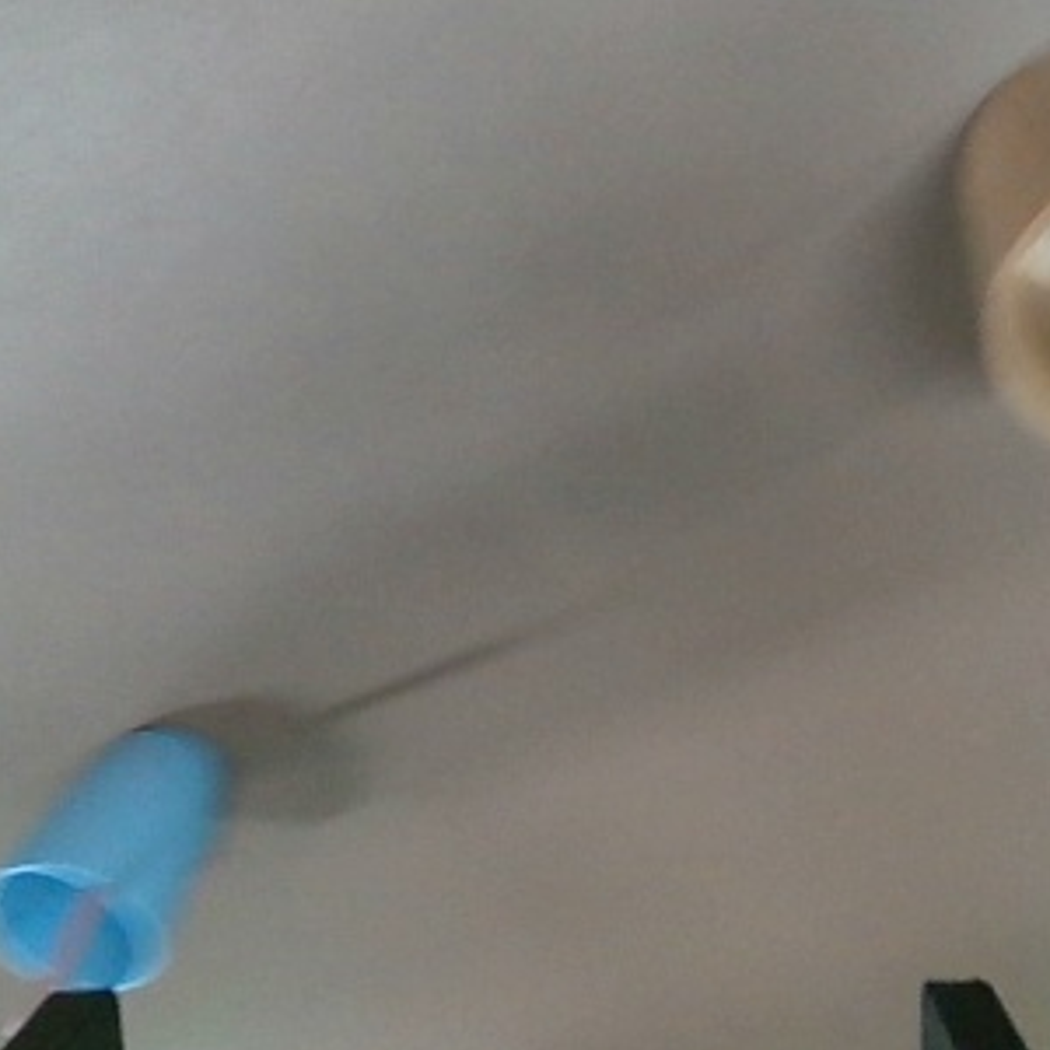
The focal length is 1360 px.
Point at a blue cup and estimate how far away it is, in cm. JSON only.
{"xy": [85, 911], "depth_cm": 58.4}
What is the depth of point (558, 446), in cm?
53.8
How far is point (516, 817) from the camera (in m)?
0.647
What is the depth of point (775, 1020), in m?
0.694
